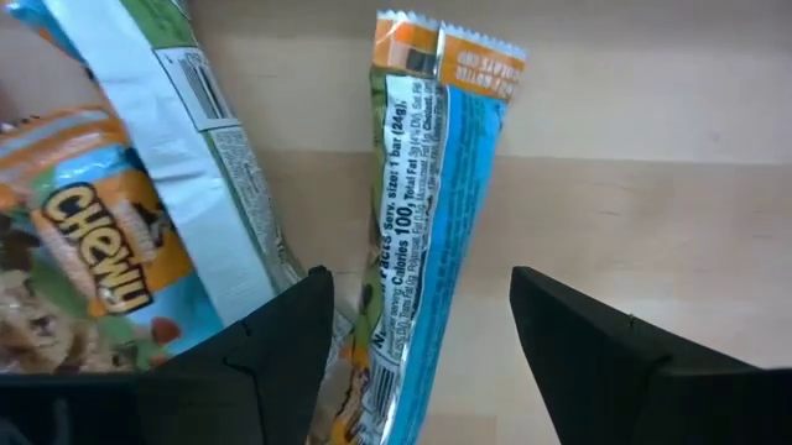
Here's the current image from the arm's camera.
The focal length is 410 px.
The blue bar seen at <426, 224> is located 0.8 inches from the end effector's fingertips.
